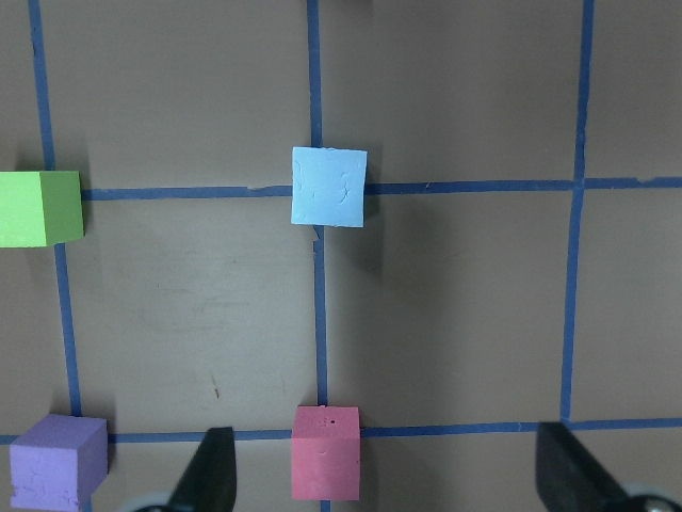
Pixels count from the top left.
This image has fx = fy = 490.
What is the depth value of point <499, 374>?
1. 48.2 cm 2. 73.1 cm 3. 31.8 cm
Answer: 1
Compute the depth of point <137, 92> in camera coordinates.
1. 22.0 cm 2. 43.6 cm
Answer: 2
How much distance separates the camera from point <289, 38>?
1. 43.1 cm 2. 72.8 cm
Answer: 1
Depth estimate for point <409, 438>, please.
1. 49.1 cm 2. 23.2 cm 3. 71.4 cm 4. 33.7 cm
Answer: 1
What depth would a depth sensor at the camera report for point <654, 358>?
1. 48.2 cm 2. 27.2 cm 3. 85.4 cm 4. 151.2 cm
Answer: 1
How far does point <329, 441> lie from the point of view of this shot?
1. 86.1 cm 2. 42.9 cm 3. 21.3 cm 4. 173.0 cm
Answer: 2
